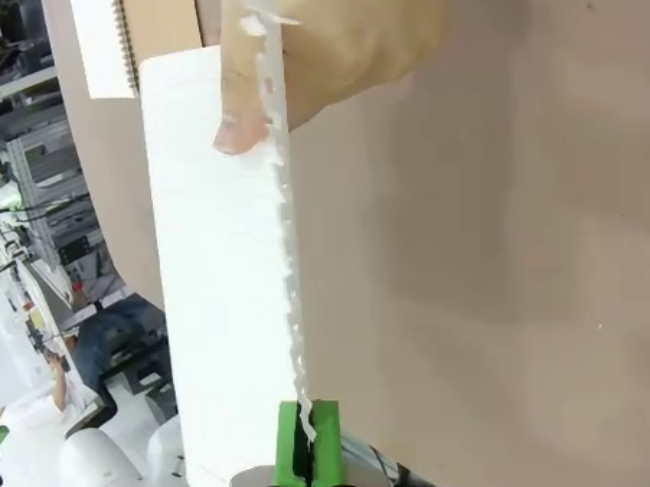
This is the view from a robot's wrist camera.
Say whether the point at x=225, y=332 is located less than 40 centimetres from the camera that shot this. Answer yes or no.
Yes.
